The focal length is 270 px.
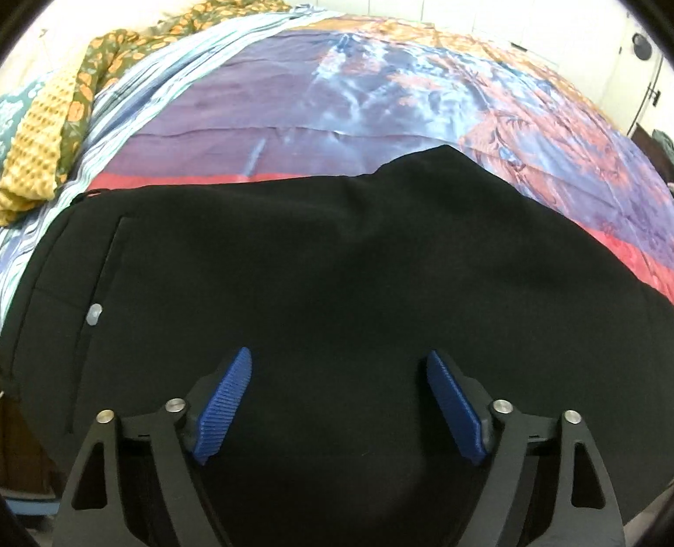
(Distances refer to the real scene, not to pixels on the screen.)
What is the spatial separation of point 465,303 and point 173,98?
1.466 feet

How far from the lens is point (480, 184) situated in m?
0.14

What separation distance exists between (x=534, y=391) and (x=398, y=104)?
0.29m

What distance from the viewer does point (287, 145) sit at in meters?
0.21

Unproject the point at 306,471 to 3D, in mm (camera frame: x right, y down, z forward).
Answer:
(-12, 75, 83)

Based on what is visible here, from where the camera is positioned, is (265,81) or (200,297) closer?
(200,297)

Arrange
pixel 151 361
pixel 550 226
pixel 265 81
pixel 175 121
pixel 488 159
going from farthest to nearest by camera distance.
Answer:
pixel 265 81, pixel 175 121, pixel 488 159, pixel 550 226, pixel 151 361

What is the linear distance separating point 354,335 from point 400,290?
0.03 metres

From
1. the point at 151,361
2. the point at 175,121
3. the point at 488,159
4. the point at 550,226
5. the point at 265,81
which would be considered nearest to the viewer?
the point at 151,361

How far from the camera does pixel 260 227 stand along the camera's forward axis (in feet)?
0.43

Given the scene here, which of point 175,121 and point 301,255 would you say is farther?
point 175,121

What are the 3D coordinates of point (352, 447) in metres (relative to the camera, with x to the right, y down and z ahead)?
(0.006, 0.068, 0.089)

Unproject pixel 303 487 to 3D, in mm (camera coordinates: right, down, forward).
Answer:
(-13, 80, 78)

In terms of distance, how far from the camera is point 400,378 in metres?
0.10

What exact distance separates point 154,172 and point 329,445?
0.844 feet

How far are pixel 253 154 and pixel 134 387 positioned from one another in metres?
0.19

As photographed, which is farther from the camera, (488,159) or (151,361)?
(488,159)

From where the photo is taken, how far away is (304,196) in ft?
0.48

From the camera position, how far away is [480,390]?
7.4 centimetres

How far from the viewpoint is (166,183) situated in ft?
0.62

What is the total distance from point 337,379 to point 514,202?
139 mm

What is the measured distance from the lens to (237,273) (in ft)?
0.41

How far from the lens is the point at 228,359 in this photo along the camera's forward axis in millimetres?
94
